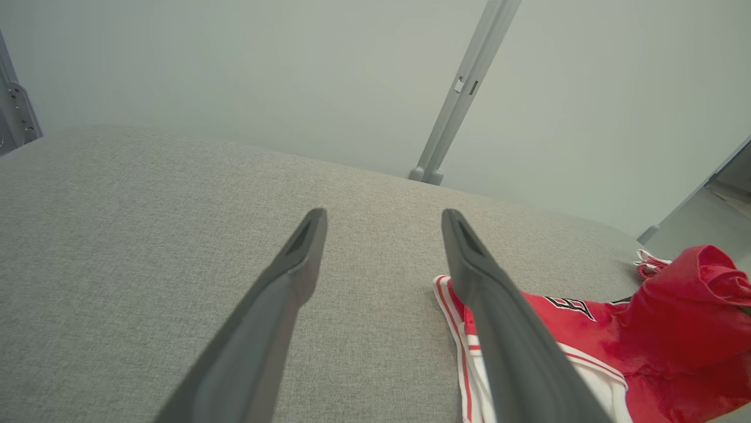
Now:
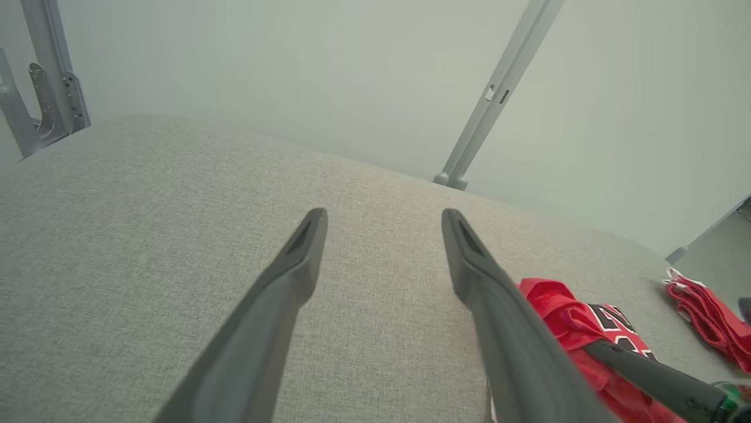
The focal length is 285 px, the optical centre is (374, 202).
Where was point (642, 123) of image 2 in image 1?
[608, 107]
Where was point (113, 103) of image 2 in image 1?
[66, 114]
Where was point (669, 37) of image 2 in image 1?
[630, 21]
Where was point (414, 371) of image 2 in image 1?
[382, 379]
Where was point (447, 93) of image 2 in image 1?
[415, 86]
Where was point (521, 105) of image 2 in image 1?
[490, 95]
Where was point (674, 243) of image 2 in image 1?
[645, 222]
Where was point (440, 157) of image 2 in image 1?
[414, 152]
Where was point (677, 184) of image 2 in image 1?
[645, 165]
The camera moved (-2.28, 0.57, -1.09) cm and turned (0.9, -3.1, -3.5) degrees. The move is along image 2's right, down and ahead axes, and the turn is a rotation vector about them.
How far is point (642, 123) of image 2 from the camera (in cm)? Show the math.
Same point in image 1: (608, 107)
Lens distortion: too large to triangulate
Estimated depth ≈ 65.0 cm
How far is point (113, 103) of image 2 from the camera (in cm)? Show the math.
Same point in image 1: (66, 114)
Lens distortion: too large to triangulate
Estimated depth ≈ 61.9 cm
